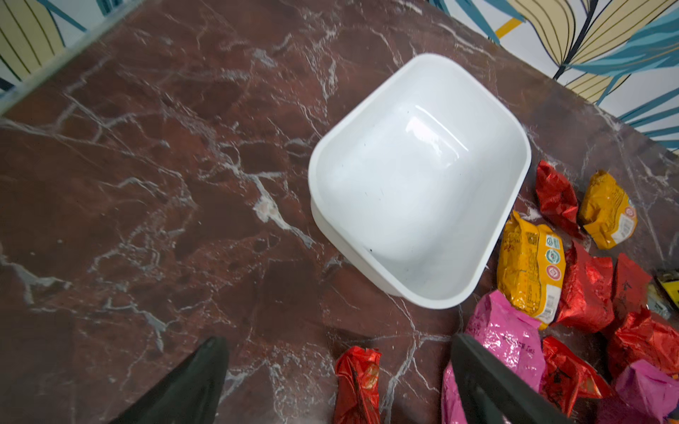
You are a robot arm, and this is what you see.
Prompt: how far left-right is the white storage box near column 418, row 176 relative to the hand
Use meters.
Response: Roughly 0.096 meters to the right.

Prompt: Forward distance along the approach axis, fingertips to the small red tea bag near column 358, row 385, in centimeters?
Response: About 4.0 centimeters.

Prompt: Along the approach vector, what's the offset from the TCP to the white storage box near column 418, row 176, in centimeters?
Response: 21.0 centimeters forward.

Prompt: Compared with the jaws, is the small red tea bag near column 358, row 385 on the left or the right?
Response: Pretty sure it's right.

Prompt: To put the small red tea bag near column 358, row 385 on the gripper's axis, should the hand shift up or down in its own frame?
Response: It's down.

